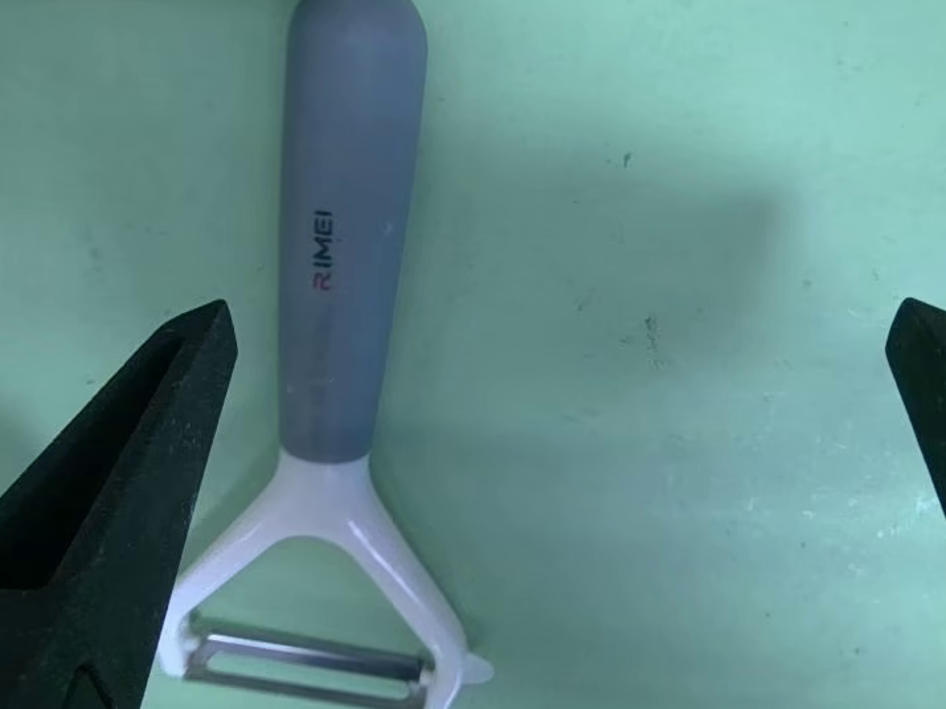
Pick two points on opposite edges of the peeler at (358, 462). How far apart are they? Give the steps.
Real size ≈ 13.9 cm
Endpoints: (319, 701), (427, 41)
Apparent size = √((427 - 319)² + (701 - 41)²) = 669 px
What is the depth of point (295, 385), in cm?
15.9
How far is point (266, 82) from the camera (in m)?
0.166
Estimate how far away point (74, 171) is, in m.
0.173
